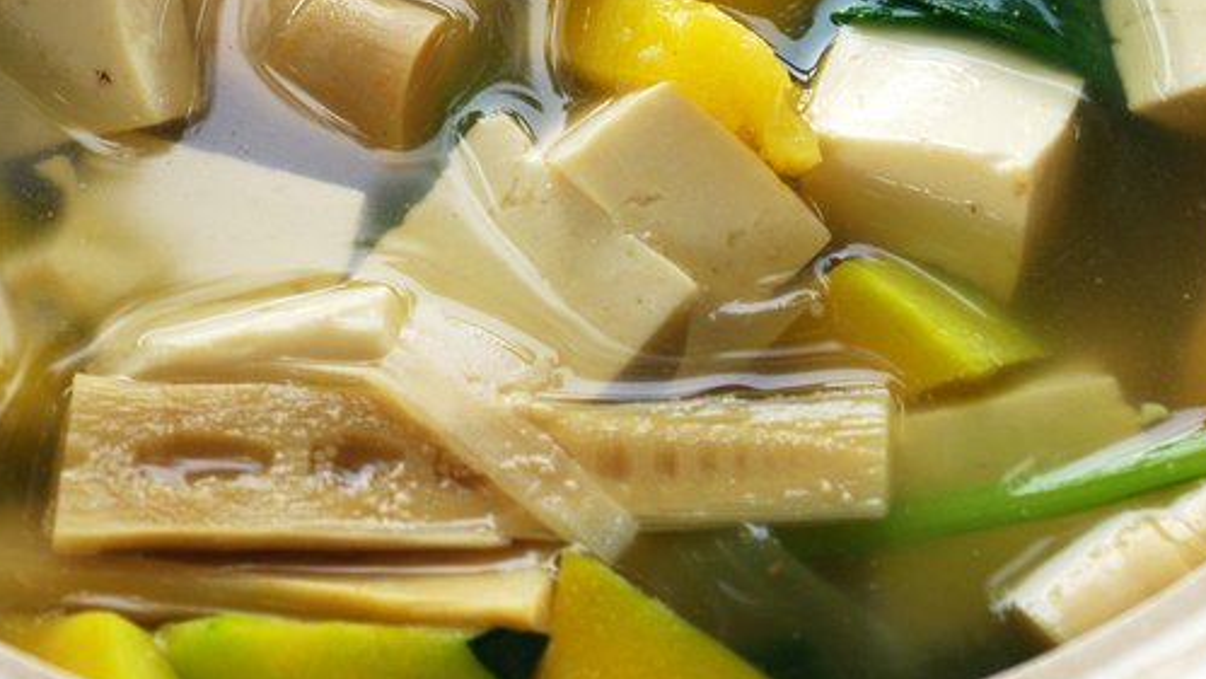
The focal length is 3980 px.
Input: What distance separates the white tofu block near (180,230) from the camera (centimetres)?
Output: 36.8cm
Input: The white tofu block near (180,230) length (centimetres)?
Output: 3.4cm
